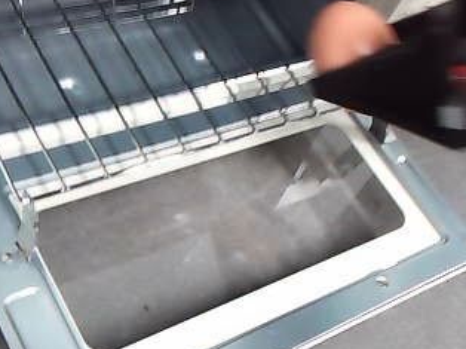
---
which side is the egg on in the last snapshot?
Right
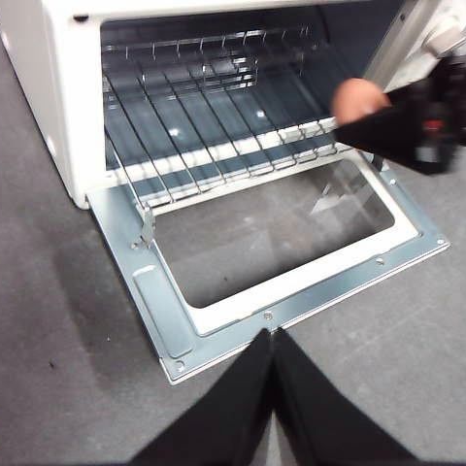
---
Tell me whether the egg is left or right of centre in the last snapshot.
Right
